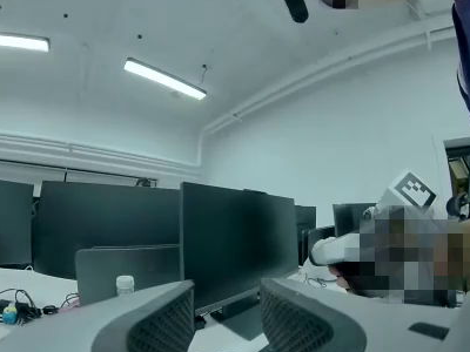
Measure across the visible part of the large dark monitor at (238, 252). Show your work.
Actual span ≈ 31.8 cm
Edge pixels: (238, 190), (238, 299)
Apparent span = 299 − 190 = 109 px
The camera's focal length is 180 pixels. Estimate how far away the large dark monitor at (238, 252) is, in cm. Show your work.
Distance from the camera = focal length × actual span / apparent span = 180 × 31.8 / 109 = 52.5 cm
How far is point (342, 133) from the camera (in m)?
1.889
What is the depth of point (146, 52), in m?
2.084
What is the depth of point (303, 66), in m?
2.289
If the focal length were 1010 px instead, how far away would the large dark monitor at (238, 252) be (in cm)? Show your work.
Distance from the camera = focal length × actual span / apparent span = 1010 × 31.8 / 109 = 294.7 cm
